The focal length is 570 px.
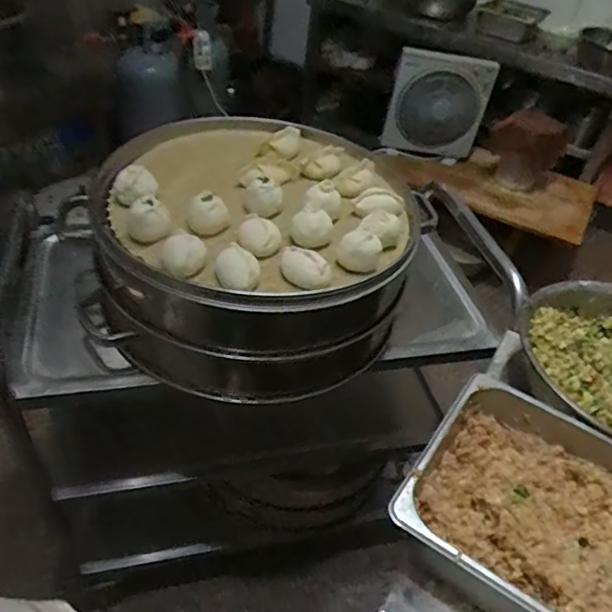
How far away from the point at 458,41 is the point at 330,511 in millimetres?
1900

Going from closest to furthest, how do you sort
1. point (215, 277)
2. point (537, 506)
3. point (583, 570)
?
point (583, 570), point (537, 506), point (215, 277)

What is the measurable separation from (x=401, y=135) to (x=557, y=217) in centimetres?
69.0

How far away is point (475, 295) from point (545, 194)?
1.674 feet

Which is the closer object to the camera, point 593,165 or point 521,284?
point 521,284

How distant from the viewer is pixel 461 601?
0.617 m

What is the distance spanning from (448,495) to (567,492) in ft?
0.467

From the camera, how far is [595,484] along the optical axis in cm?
68.5

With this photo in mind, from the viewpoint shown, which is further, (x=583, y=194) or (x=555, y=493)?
(x=583, y=194)

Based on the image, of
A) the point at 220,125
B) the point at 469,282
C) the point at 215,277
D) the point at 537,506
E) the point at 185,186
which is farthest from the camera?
the point at 469,282

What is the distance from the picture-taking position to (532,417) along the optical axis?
744 mm

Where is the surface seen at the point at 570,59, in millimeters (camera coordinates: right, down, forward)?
(1092, -1020, 2335)

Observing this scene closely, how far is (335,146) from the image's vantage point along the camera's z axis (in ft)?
3.438

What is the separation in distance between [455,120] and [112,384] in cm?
189.3

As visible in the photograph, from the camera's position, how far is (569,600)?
55.8cm

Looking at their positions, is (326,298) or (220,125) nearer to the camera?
(326,298)

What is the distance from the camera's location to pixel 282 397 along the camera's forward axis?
898 mm

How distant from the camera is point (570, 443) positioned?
72.0 centimetres

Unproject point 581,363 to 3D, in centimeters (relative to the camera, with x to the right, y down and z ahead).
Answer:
(38.4, 8.0, 78.9)

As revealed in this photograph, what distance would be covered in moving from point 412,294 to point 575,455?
38.3 cm

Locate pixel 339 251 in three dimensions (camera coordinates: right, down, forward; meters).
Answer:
(0.048, -0.079, 0.814)

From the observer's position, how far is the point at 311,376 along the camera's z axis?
2.952 ft

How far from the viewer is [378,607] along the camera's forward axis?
616 mm
